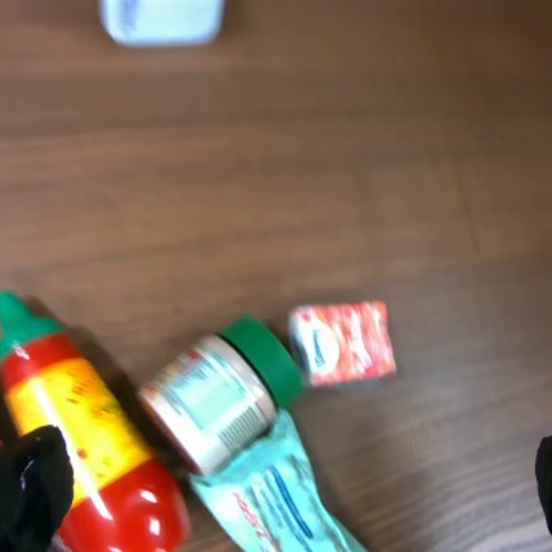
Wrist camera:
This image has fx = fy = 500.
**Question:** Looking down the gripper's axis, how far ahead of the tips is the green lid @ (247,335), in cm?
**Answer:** Around 19 centimetres forward.

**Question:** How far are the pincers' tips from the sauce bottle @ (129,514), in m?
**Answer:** Around 0.21 metres to the sauce bottle @ (129,514).

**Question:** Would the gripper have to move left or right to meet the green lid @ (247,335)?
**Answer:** Hmm, left.

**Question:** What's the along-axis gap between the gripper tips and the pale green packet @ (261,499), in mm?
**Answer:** 145 millimetres forward.

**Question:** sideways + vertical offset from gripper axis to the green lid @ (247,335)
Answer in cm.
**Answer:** Move the gripper 4 centimetres left and 10 centimetres down.

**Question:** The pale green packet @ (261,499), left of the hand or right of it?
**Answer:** Left, that's it.

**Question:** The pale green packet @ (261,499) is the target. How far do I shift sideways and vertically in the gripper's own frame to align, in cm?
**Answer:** Shift 3 centimetres left and 19 centimetres down.

